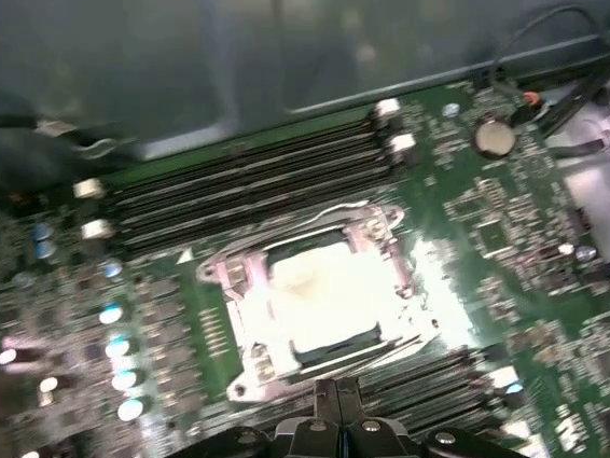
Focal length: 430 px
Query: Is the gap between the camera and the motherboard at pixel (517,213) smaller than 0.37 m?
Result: yes
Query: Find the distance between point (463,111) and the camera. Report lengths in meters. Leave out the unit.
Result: 0.231
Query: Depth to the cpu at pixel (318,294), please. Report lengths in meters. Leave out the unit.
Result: 0.193
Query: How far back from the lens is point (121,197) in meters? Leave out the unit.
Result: 0.205
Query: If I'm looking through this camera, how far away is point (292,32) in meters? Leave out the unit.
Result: 0.163
